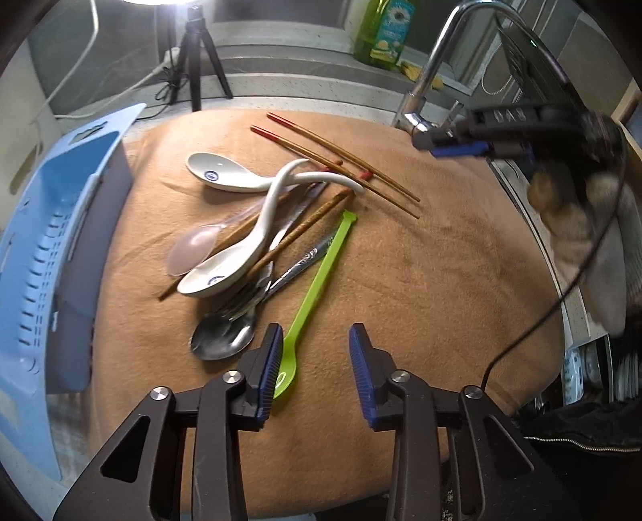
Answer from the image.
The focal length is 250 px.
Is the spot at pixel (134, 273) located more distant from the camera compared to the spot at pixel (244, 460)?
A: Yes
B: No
A
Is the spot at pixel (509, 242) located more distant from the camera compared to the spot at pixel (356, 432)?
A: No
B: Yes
B
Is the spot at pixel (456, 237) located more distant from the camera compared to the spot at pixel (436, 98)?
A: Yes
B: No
B
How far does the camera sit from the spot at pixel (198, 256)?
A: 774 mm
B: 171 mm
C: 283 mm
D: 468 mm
B
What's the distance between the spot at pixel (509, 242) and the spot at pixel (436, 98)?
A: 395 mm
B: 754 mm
A
